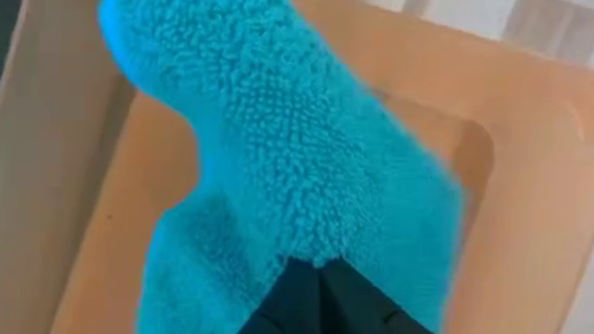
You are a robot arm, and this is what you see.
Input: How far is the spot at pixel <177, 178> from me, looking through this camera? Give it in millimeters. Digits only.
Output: 202
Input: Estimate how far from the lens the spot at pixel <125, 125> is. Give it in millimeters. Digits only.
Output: 202
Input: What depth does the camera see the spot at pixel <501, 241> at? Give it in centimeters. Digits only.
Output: 20.1
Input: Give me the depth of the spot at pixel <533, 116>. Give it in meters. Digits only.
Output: 0.202
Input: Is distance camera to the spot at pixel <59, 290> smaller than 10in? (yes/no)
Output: Yes
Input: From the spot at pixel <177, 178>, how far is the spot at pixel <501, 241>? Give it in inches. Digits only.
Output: 5.8
